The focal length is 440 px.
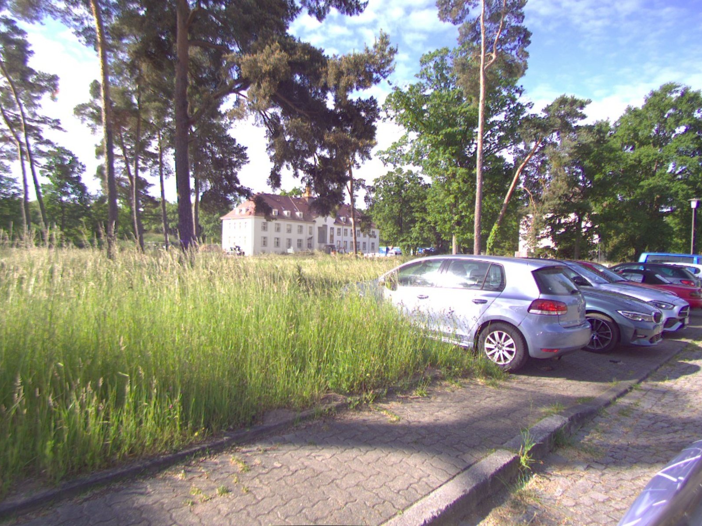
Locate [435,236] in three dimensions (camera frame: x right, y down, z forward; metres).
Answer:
(14.94, -4.58, 79.11)

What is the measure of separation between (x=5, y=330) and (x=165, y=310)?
127 centimetres

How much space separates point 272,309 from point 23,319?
228cm

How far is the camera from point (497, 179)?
191 feet

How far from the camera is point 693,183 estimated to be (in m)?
60.1

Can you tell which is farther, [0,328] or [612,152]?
[612,152]

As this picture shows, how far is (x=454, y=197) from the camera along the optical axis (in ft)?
180

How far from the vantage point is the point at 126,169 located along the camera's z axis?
4713 cm

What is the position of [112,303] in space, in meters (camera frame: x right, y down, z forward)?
(-2.10, 0.34, 3.71)

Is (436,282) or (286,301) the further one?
(436,282)

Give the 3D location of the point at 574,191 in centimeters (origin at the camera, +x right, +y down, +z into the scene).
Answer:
(3061, -952, 6228)

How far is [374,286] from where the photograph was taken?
18.6ft

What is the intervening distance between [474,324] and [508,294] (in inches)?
23.7

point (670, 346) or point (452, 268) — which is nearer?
point (452, 268)

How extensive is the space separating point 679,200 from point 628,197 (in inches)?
253

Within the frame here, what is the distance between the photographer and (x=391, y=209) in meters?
80.0

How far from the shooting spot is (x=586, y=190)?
6306cm

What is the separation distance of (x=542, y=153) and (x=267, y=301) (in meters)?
55.1

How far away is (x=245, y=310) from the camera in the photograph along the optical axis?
4540 mm

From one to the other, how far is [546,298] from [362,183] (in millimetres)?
59783

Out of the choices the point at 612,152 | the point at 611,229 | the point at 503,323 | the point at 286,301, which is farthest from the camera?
the point at 611,229

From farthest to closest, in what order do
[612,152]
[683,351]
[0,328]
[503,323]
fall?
[612,152] > [683,351] > [503,323] > [0,328]

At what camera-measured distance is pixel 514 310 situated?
226 inches
